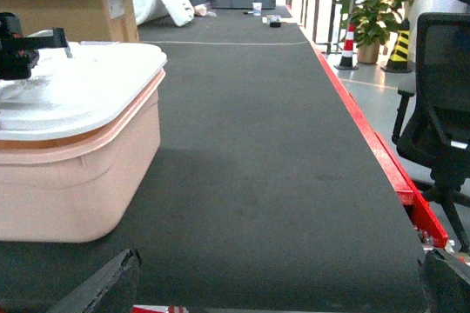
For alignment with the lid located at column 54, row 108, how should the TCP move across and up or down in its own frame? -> 8.1 inches left, then 1.6 inches down
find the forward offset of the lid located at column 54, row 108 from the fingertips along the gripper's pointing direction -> 10.4 inches
